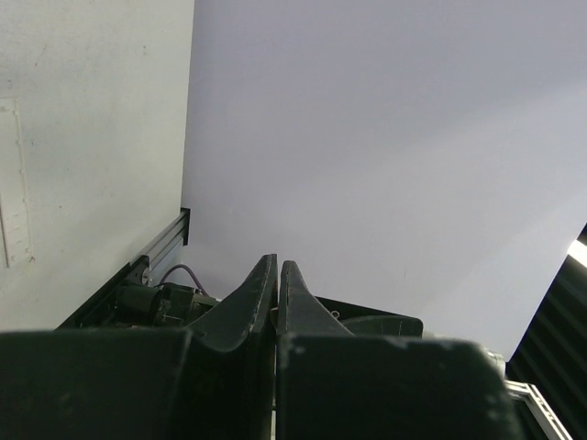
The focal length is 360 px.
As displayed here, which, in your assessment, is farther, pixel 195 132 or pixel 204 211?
pixel 204 211

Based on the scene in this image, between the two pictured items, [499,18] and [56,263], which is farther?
[499,18]

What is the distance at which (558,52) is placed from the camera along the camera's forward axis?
0.637m

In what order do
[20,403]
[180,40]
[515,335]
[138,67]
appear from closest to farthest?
[20,403] → [138,67] → [180,40] → [515,335]

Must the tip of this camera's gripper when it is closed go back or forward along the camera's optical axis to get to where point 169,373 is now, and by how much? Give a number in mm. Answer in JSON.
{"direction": "back", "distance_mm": 116}

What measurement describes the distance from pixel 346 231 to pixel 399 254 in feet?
0.438

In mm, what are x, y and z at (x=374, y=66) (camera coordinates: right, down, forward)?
(156, -296, 674)

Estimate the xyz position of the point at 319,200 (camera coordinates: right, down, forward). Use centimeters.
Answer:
(6.1, -5.2, 78.5)

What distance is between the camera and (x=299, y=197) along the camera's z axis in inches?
31.00

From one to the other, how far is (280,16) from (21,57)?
1.568ft

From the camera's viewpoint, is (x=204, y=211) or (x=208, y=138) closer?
(x=208, y=138)

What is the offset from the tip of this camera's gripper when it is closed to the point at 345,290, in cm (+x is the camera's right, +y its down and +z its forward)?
(13.3, 14.1, 71.5)

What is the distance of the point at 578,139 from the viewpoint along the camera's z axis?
0.691 meters

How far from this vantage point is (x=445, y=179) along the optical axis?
0.742 metres

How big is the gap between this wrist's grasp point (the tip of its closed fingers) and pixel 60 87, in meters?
0.335

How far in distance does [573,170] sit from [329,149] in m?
0.491

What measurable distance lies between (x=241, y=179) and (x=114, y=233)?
32.6cm

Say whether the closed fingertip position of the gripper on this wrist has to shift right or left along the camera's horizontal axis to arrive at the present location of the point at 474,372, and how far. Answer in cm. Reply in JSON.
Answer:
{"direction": "right", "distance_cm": 2.1}

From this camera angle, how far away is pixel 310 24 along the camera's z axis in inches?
25.87

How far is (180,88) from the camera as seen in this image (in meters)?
0.646

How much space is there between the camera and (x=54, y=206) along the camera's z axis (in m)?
0.375

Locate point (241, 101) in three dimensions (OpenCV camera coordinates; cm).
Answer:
(-10.0, -24.6, 72.0)

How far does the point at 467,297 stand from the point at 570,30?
0.562m

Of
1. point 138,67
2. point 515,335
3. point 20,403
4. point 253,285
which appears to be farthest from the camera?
point 515,335

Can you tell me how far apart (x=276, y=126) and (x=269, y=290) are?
0.666 metres

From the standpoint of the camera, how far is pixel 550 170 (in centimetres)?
71.9

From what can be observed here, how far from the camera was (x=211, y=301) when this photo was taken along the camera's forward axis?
1.767ft
